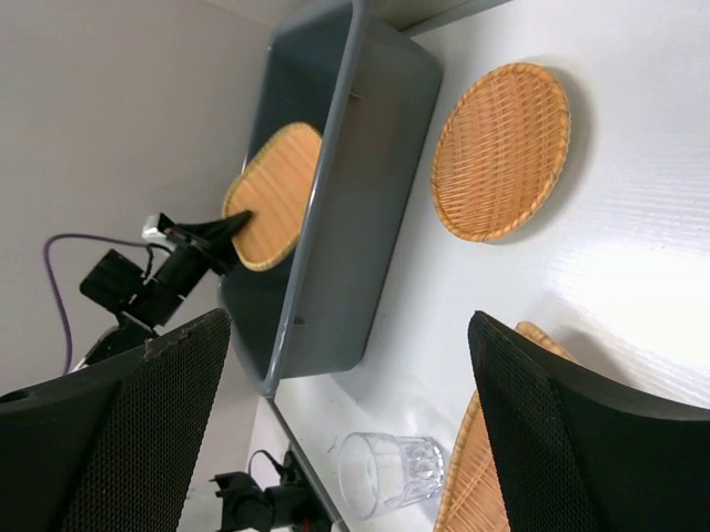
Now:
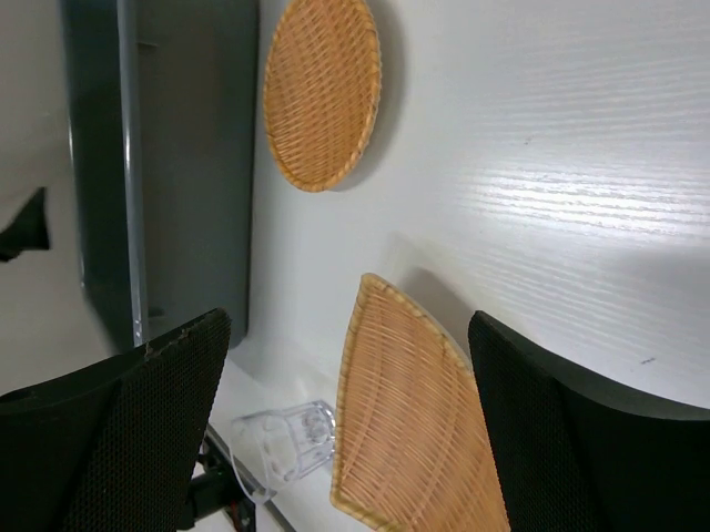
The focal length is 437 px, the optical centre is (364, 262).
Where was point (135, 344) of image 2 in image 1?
[276, 346]
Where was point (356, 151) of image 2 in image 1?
[528, 211]
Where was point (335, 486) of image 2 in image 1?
[440, 522]
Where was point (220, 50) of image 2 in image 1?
[404, 108]
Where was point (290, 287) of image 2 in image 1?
[420, 324]
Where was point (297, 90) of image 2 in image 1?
[470, 150]
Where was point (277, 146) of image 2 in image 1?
[440, 196]
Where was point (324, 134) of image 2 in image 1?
[491, 192]
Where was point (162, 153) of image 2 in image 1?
[341, 185]
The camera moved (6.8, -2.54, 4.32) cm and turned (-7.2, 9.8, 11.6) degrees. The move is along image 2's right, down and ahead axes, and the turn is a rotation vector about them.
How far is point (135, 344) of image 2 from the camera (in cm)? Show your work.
In image 1: (276, 346)
Lens distortion: small
Without the rotation = (276, 346) rotated by (7.2, -9.8, -11.6) degrees = (212, 317)
Parallax in x = 212 − 135 = 77 px
Pixels from centre = 212 − 364 = -152 px
Depth = (focal length × move right − pixels from centre × move ahead) / parallax = (437 × 6.8 − (-152) × 4.32) / 77 = (2971.6 − (-656.64)) / 77 = 3628.24 / 77 = 47.1 cm
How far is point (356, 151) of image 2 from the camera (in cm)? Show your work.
In image 1: (528, 211)
Lens distortion: small
Without the rotation = (528, 211) rotated by (7.2, -9.8, -11.6) degrees = (432, 134)
Parallax in x = 432 − 356 = 76 px
Pixels from centre = 432 − 364 = 68 px
Depth = (focal length × move right − pixels from centre × move ahead) / parallax = (437 × 6.8 − 68 × 4.32) / 76 = (2971.6 − 293.76) / 76 = 2677.84 / 76 = 35.2 cm
